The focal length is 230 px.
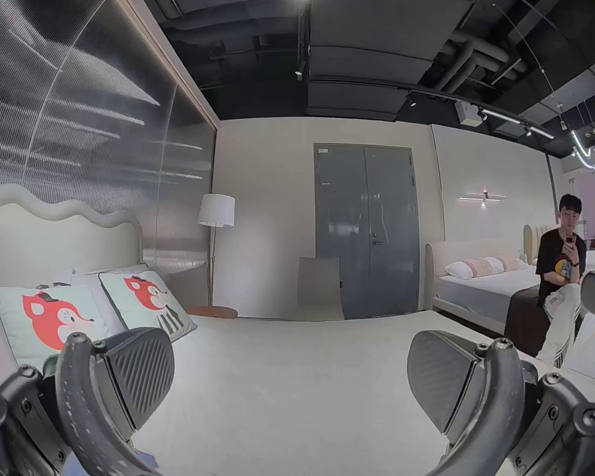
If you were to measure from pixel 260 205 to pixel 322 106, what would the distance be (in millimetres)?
1569

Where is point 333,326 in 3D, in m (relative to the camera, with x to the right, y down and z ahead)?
(0.200, 0.493, 1.208)

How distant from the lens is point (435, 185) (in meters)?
2.915

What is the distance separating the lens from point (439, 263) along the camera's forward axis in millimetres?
2647

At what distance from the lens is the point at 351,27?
1379mm

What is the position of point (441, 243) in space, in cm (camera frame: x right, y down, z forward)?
(196.0, 10.5, 276.5)

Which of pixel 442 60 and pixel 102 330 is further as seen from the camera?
pixel 442 60

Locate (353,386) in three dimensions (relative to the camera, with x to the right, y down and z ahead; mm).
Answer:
(178, 475, 629)

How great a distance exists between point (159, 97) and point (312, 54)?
58.67 inches

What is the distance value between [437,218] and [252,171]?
2.680 m

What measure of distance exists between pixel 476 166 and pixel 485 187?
36.2 centimetres

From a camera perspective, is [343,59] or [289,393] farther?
[343,59]

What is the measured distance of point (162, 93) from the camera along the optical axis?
1.529 meters

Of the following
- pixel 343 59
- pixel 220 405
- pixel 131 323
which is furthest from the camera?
pixel 343 59

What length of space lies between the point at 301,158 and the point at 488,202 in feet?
10.153

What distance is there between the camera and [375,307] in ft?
9.435

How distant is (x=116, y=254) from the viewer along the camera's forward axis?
3.560 ft

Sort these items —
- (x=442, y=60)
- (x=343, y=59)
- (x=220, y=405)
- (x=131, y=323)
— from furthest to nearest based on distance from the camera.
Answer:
(x=442, y=60) > (x=343, y=59) > (x=131, y=323) > (x=220, y=405)

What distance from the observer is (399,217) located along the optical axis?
2.908 metres

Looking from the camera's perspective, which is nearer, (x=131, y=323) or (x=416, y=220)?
(x=131, y=323)

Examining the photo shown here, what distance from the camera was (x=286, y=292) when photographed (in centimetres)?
285.3

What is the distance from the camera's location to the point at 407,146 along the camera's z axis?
2940 mm

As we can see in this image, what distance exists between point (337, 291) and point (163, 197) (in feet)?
5.675
